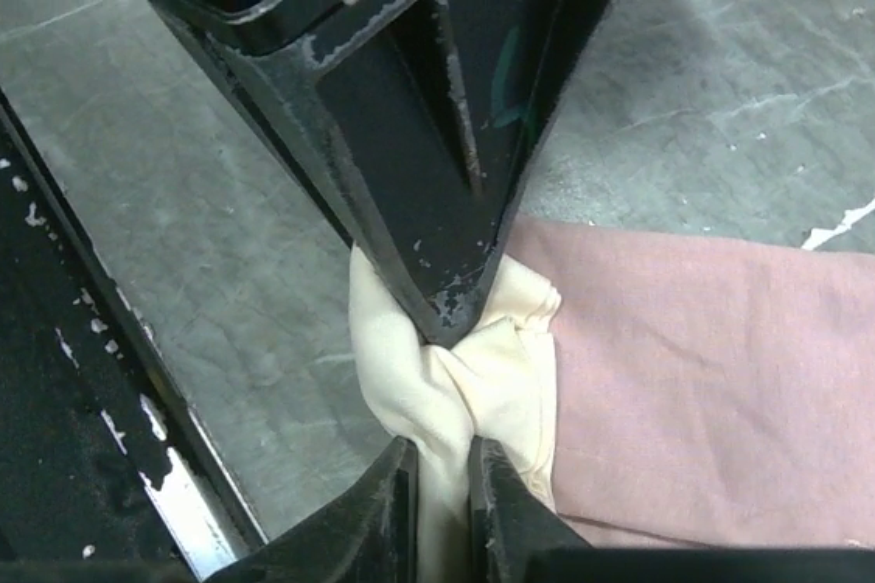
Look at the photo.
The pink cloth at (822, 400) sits 96 millimeters from the gripper's fingertips.
